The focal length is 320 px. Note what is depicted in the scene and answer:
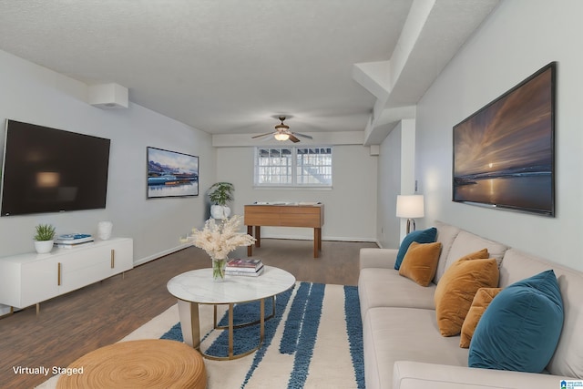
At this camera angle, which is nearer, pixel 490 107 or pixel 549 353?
pixel 549 353

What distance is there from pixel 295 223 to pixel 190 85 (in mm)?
2855

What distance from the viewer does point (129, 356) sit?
165 cm

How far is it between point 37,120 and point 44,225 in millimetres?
1101

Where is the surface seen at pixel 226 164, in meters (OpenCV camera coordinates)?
(-1.58, -0.73, 7.88)

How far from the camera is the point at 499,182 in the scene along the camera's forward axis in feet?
6.29

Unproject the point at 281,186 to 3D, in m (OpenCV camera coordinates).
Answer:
(-0.25, -0.19, 7.66)

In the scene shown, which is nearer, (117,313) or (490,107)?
(490,107)

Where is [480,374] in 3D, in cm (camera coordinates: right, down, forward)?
(59, 56, 101)

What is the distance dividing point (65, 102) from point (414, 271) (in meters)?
4.06

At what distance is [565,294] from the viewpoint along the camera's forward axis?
1159mm

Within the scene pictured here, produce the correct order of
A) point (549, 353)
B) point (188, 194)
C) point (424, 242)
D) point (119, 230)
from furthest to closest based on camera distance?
point (188, 194) > point (119, 230) > point (424, 242) > point (549, 353)

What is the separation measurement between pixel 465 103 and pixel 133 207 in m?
4.50

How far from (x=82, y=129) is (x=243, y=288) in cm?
308

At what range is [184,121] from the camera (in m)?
6.17

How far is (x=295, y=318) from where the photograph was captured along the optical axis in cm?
285

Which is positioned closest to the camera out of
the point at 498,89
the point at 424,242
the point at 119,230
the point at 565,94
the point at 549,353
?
the point at 549,353

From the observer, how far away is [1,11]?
2.38m

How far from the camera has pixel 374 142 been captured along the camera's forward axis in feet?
22.2

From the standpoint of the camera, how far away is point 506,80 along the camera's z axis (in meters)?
1.85

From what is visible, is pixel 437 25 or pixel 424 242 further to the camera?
pixel 424 242

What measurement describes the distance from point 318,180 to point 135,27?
5410 millimetres

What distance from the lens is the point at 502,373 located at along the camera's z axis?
1.01 metres
